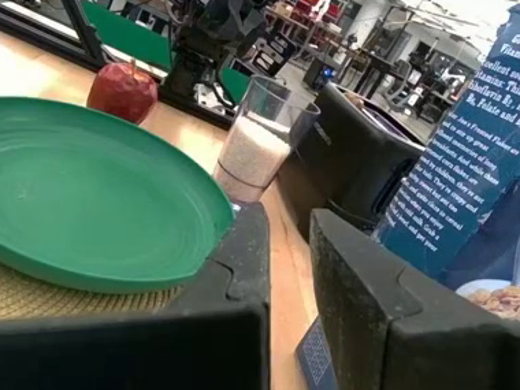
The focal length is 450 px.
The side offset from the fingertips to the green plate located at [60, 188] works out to 6.9 inches to the left.
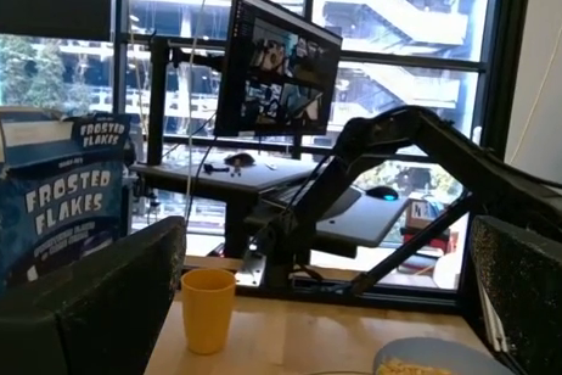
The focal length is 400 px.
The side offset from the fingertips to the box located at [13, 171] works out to 9.2 inches to the left.
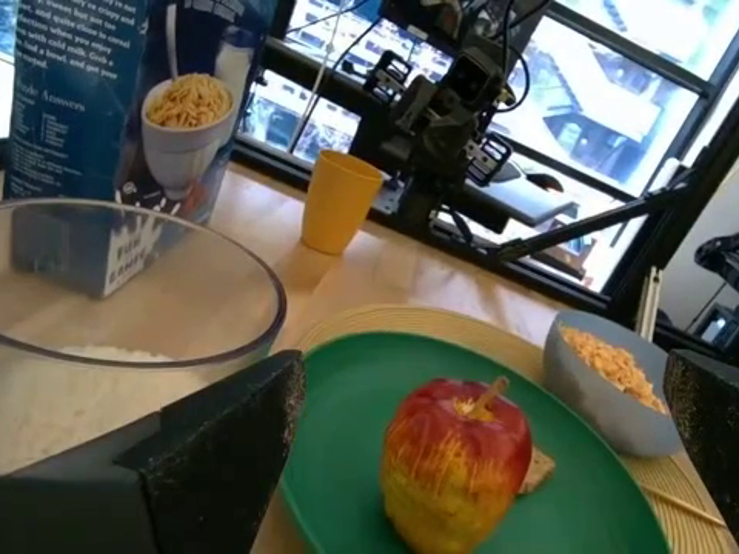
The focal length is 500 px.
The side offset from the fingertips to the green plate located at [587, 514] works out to 3.8 inches to the right.
